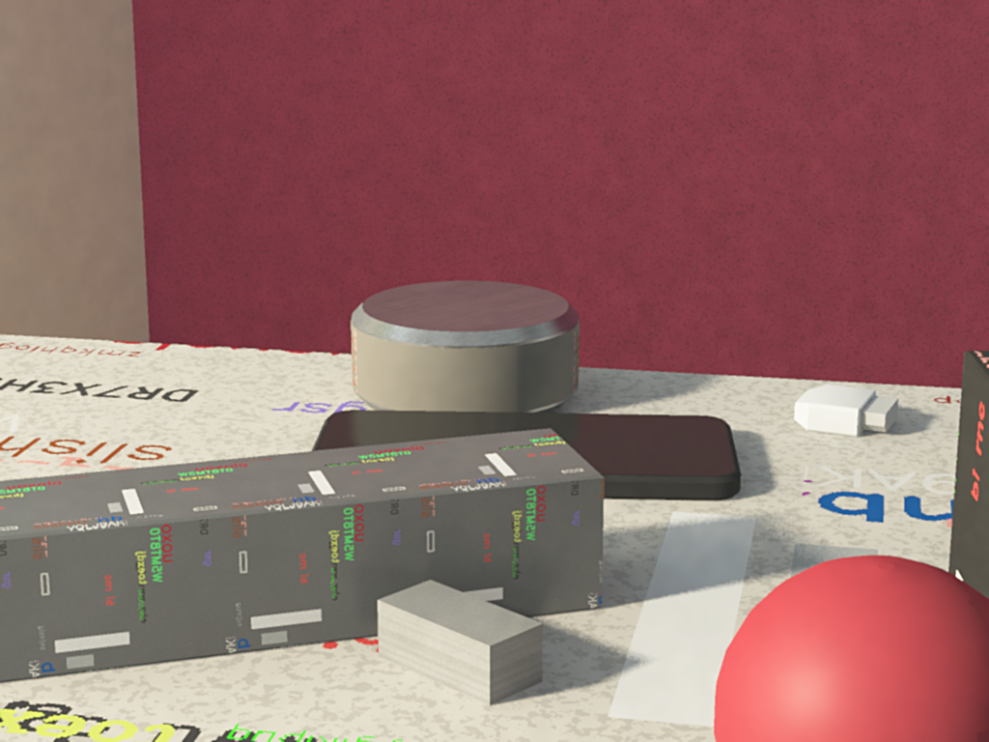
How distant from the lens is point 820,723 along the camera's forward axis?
0.367 m

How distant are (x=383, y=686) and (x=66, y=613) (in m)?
0.083

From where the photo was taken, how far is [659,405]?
0.716 meters

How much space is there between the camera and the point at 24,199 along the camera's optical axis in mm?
3461

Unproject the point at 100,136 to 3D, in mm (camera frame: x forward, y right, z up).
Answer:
(3614, -738, 439)

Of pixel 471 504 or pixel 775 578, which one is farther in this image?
pixel 775 578

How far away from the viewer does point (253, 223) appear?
362.2 cm

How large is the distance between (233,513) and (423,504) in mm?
50

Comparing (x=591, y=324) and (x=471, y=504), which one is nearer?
(x=471, y=504)

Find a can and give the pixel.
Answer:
(466, 348)

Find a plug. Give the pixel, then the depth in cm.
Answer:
[845,411], 67.7 cm

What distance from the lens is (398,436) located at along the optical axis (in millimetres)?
654

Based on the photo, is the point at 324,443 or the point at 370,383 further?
the point at 370,383

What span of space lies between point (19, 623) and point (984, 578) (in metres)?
0.251

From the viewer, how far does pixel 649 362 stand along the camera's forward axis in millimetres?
3271

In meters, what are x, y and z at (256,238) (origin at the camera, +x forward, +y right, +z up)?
(3.627, -0.448, 0.250)

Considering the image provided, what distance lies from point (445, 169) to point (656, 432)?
275.2 centimetres

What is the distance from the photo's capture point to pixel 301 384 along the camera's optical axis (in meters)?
0.742

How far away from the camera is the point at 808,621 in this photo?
378 mm
